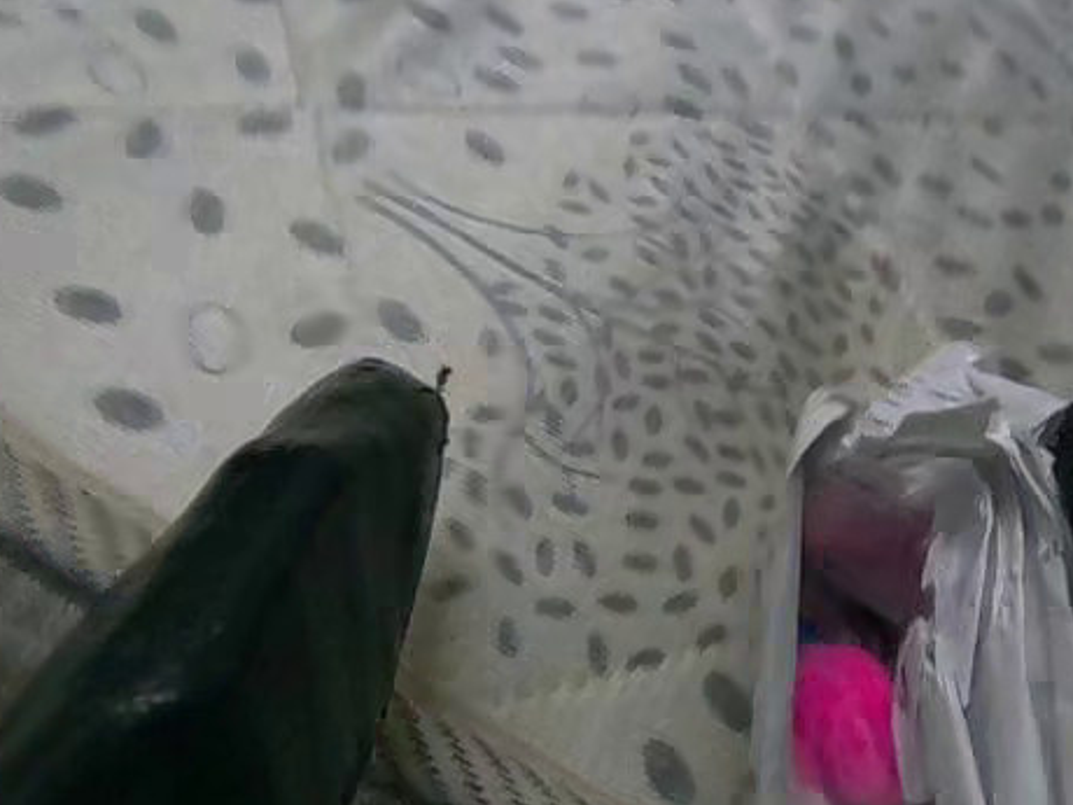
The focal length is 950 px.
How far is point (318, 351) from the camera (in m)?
0.132
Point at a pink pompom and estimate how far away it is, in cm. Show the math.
Position in the image: (843, 687)
Opposite edges: (794, 734), (889, 724)
Span in the image = sqrt((889 - 794)**2 + (734 - 724)**2) = 96 px
Real span ~ 1.1 cm
Distance from the camera = focal length * real span / span in the image = 950 * 1.1 / 96 = 10.9 cm
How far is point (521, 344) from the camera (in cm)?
14.3
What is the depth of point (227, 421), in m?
0.122
